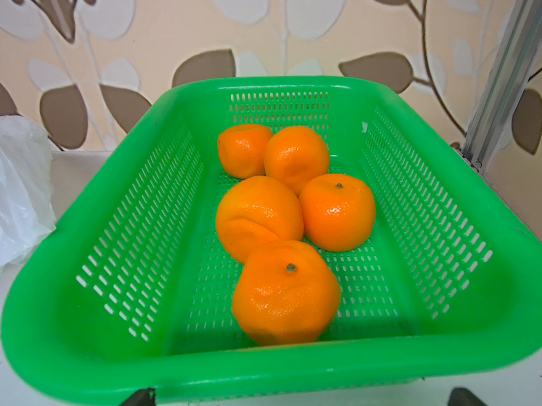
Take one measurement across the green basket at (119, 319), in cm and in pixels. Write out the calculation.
Actual size ≈ 27.1 cm
Edges: (32, 256), (511, 212)
Size in pixels = √((511 − 32)² + (256 − 212)²) = 481 px
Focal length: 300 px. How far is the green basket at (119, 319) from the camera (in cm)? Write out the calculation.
Depth = focal length × actual size / size in pixels = 300 × 27.1 / 481 = 16.9 cm
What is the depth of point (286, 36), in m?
0.415
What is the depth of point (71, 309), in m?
0.148
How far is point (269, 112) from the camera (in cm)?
36.9
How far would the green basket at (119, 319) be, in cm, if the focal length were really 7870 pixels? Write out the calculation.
Depth = focal length × actual size / size in pixels = 7870 × 27.1 / 481 = 443.4 cm
